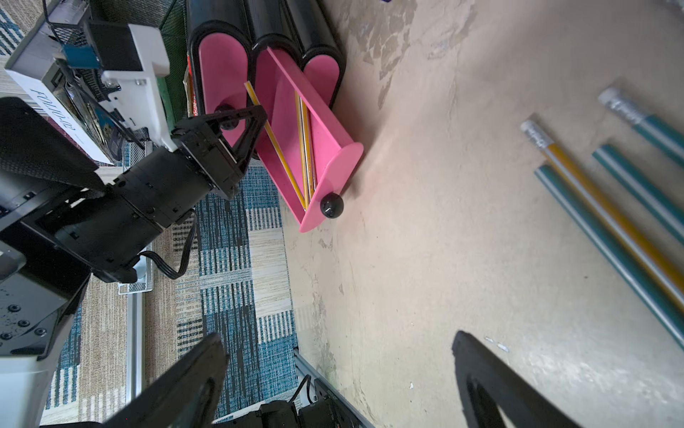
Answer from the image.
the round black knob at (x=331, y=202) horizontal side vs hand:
Left.
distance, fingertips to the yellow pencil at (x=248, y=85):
11.6 inches.
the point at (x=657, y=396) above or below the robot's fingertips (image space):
Below.
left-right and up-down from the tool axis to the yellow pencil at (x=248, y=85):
4.4 inches left, 3.4 inches up.
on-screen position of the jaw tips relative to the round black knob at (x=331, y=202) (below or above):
Below.
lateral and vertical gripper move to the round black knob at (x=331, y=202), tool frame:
0.4 inches left, 1.4 inches down.
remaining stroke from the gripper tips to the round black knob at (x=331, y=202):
8.3 inches.
